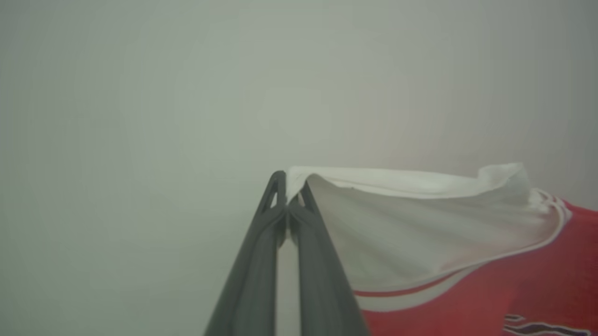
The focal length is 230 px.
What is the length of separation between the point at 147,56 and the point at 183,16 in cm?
5.7

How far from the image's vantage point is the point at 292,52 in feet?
0.780

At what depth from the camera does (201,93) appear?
245 millimetres

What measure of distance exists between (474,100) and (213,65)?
0.286 metres

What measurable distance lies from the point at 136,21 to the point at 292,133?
200 millimetres

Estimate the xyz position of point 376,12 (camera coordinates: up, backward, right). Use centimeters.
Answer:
(16.7, -25.5, 8.8)

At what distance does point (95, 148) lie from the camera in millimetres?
260

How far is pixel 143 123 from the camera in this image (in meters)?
0.253

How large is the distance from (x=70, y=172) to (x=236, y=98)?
0.746 feet

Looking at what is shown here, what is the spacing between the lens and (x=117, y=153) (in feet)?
0.857

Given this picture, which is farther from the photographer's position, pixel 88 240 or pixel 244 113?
pixel 88 240

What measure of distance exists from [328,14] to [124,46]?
0.729ft

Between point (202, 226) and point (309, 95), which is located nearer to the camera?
point (309, 95)

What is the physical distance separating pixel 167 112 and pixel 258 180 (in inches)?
4.90

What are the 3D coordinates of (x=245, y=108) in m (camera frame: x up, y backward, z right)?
(0.056, -0.248, -0.057)

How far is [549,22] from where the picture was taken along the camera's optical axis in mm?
232

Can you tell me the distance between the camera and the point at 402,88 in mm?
245

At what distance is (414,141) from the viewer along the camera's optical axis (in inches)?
10.08

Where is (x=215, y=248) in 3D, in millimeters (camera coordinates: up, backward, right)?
(-112, -287, -105)

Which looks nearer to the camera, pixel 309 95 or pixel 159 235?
pixel 309 95

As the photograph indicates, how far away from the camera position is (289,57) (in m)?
0.239
